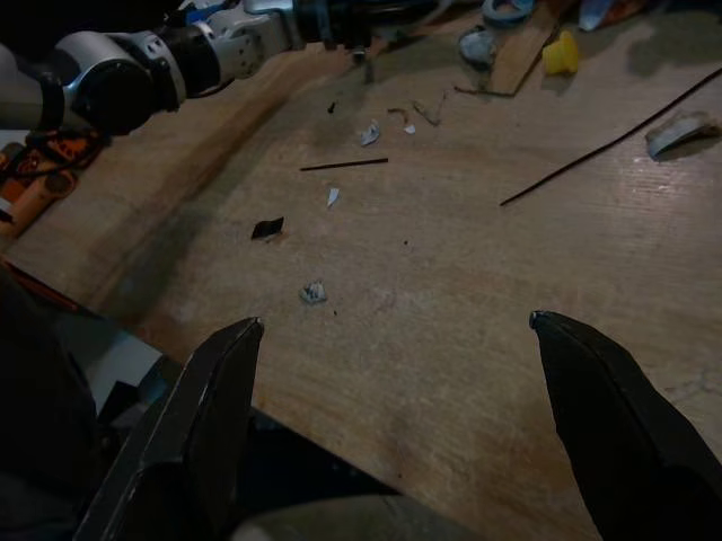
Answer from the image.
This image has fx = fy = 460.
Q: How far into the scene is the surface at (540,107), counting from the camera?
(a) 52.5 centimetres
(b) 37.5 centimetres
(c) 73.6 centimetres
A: b
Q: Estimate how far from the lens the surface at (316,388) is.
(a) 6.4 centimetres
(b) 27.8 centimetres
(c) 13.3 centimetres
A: b
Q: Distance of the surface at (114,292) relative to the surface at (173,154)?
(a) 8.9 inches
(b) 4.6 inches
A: a
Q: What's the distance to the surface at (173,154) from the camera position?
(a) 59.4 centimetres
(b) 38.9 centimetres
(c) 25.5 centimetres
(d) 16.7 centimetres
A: a
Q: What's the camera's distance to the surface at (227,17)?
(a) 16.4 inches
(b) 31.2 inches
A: a
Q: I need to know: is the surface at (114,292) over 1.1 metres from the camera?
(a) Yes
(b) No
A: b
